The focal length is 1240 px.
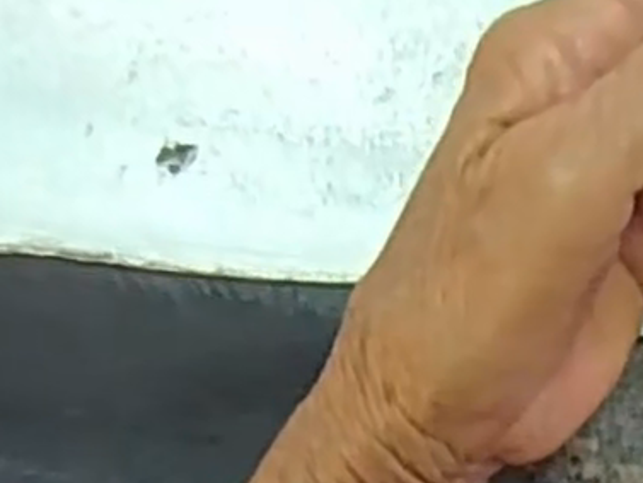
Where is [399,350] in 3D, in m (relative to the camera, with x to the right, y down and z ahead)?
(0.013, 0.018, 0.208)

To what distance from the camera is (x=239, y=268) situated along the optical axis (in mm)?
266

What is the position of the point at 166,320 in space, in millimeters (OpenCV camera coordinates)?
(-33, 17, 264)

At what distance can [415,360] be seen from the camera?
0.206 m

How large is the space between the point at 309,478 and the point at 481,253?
51mm

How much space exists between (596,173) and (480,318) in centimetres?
3.0

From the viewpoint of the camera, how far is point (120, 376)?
0.863 ft

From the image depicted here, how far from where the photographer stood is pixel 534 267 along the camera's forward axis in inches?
7.70

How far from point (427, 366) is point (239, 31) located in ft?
0.377

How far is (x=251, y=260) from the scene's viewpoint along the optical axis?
26.7cm

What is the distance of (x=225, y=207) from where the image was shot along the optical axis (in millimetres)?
275

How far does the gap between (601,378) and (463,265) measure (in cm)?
5.3

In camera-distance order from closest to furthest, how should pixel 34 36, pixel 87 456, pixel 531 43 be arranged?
1. pixel 531 43
2. pixel 87 456
3. pixel 34 36

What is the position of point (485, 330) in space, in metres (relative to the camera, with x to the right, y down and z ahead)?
(0.027, 0.014, 0.200)

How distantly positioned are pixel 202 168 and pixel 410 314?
8.9 cm

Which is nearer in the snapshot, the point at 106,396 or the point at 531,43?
the point at 531,43

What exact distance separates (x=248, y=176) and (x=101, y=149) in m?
0.034

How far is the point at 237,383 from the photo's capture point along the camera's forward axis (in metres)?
0.263

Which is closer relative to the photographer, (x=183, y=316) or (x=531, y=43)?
(x=531, y=43)

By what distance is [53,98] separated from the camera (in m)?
0.283

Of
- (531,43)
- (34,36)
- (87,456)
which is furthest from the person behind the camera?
(34,36)

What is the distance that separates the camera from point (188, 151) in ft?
0.926
